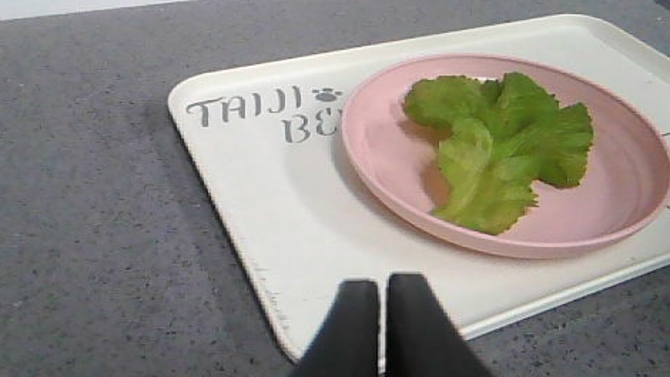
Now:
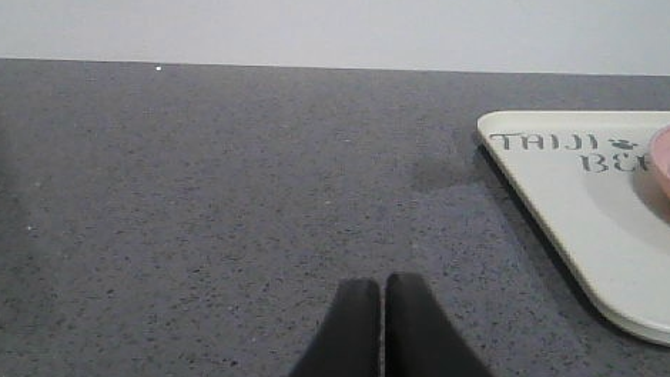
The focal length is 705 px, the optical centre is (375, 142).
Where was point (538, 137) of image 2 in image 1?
[239, 101]
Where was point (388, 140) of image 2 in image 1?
[65, 136]
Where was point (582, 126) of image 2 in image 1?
[286, 77]
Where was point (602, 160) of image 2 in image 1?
[304, 124]
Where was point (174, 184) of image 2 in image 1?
out of view
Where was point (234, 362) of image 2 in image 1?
out of view
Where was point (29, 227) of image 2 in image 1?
out of view
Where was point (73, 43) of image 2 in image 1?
out of view
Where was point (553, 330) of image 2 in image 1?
out of view
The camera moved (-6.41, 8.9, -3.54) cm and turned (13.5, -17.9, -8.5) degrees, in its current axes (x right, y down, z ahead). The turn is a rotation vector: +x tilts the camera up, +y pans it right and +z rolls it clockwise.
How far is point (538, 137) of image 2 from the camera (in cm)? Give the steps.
In image 1: (239, 101)
Lens distortion: small
With the camera's turn undone = (239, 101) rotated by (-13.5, 17.9, 8.5) degrees = (456, 266)
Disparity in y = 266 - 137 = 129 px
Pixels from centre = 266 - 142 = 124 px
Depth = (focal length * move down - pixels from centre * move ahead) / disparity = (705 * 8.9 - 124 * (-3.54)) / 129 = (6274.5 - (-438.96)) / 129 = 6713.46 / 129 = 52.0 cm
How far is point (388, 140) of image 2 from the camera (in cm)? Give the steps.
In image 1: (65, 136)
Lens distortion: small
With the camera's turn undone = (65, 136) rotated by (-13.5, 17.9, 8.5) degrees = (292, 272)
Disparity in y = 272 - 140 = 132 px
Pixels from centre = 272 - 142 = 130 px
Depth = (focal length * move down - pixels from centre * move ahead) / disparity = (705 * 8.9 - 130 * (-3.54)) / 132 = (6274.5 - (-460.2)) / 132 = 6734.7 / 132 = 51.0 cm
